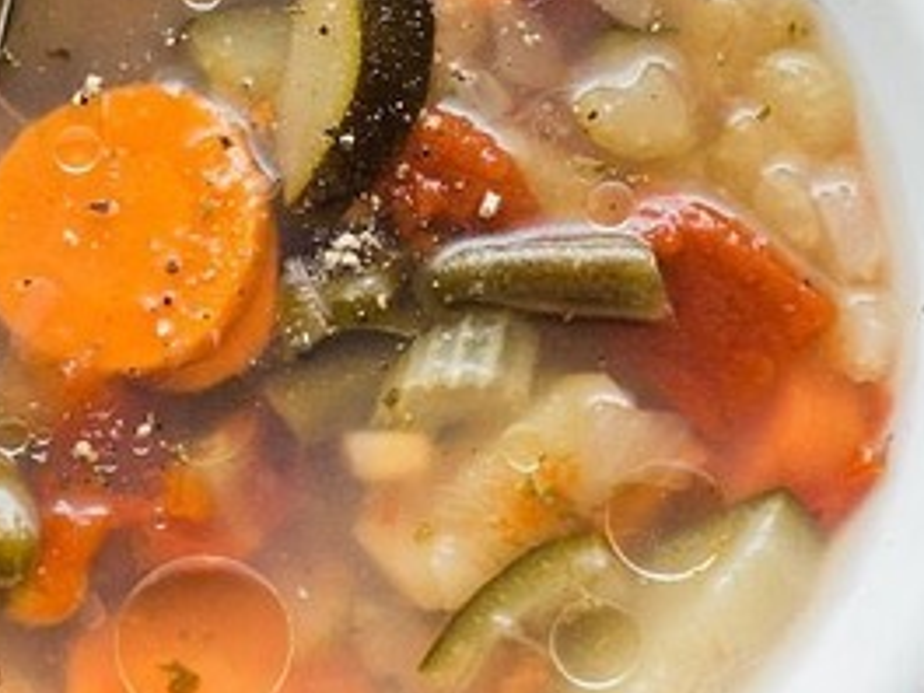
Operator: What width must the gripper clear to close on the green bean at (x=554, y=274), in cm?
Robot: Around 1.1 cm across.
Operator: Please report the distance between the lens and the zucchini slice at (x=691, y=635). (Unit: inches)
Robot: Maybe 22.8 in.
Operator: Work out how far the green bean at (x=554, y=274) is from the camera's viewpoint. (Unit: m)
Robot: About 0.584 m.
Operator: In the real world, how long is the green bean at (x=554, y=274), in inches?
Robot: 1.1 in or so.
